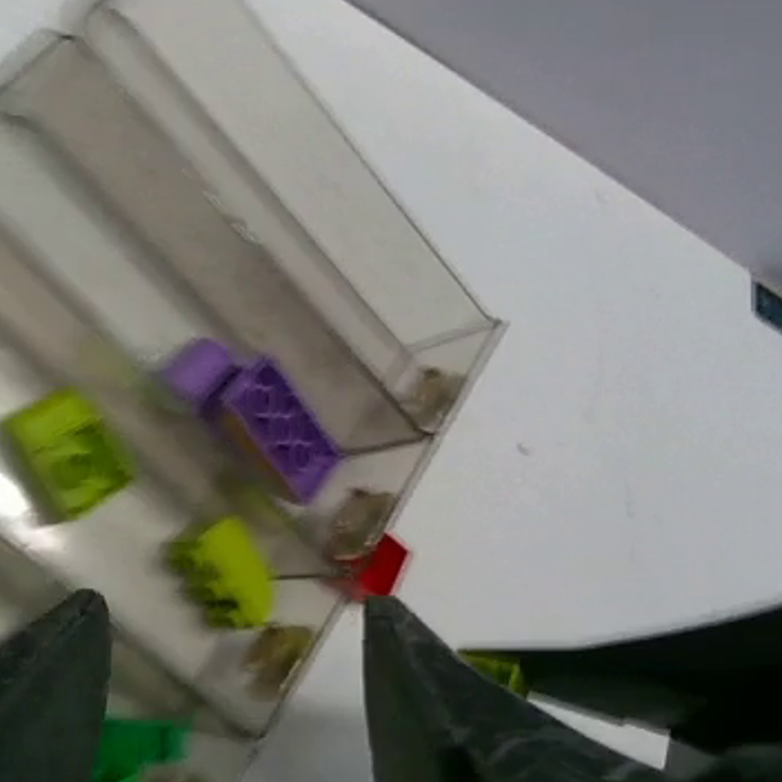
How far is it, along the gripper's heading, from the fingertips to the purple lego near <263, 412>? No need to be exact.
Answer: The purple lego near <263, 412> lies ahead of the gripper tips, along the gripper axis, by 18 centimeters.
